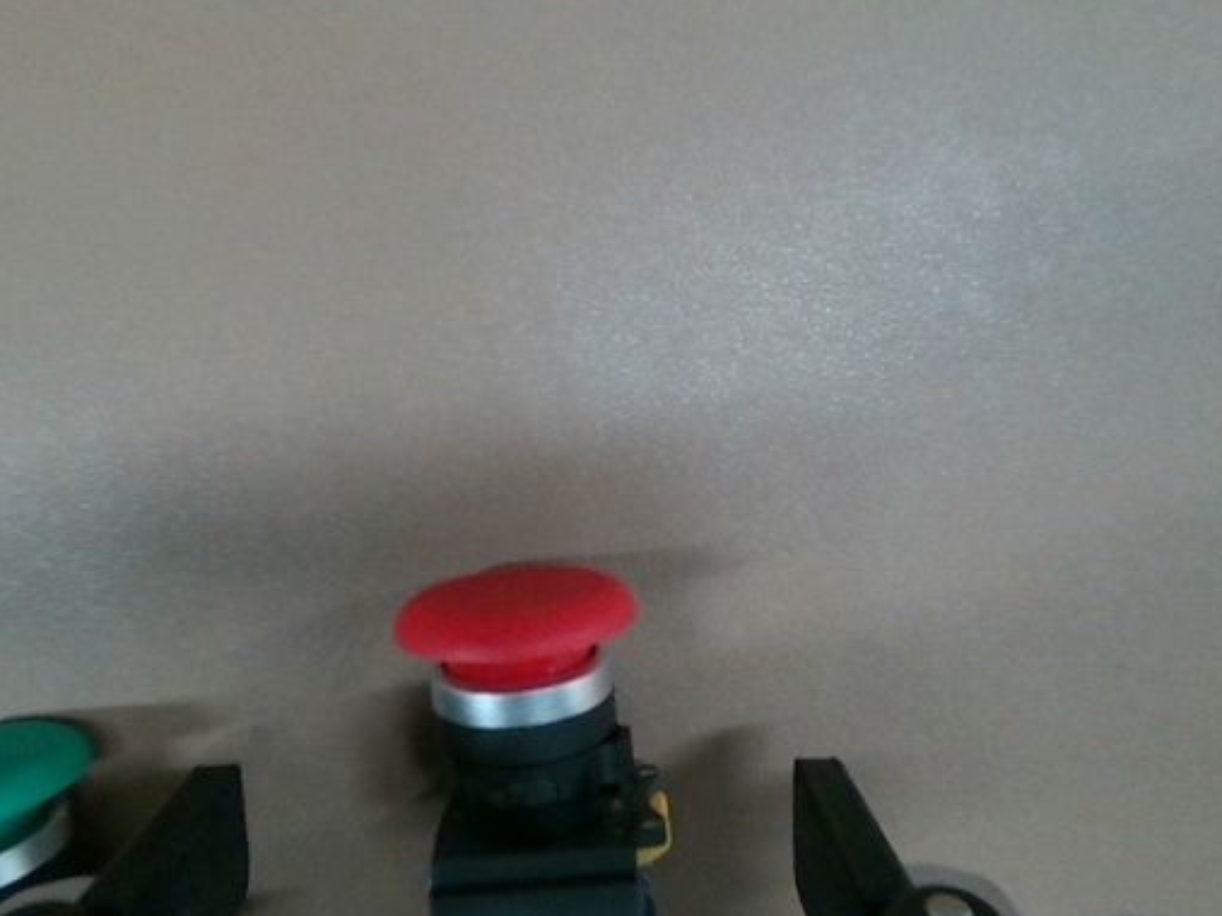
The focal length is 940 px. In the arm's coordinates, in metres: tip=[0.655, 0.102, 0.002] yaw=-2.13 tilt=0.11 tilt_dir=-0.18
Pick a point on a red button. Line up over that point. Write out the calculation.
Red button: at (514, 680)
Going straight down, the gripper lands at: (520, 779)
Error right in the image ≈ 0.001 m
Error up in the image ≈ 0.021 m
Image right, in the arm's axes = (cos(yaw), sin(yaw)) = (cos(-2.13), sin(-2.13)) = (-0.531, -0.848)
Image up, in the arm's axes = (-sin(yaw), cos(yaw)) = (0.848, -0.531)
Move = error right × image right + error up × image up = 0.001 × (-0.531, -0.848) + 0.021 × (0.848, -0.531) = (0.017, -0.012) m
New position = tip + move = (0.655, 0.102) + (0.017, -0.012) = (0.672, 0.090) m
Length of the move = √(0.017² + (-0.012)²) = 0.021 m
Already lined up (within 0.02 m)? 0.021 ≥ 0.02, so no
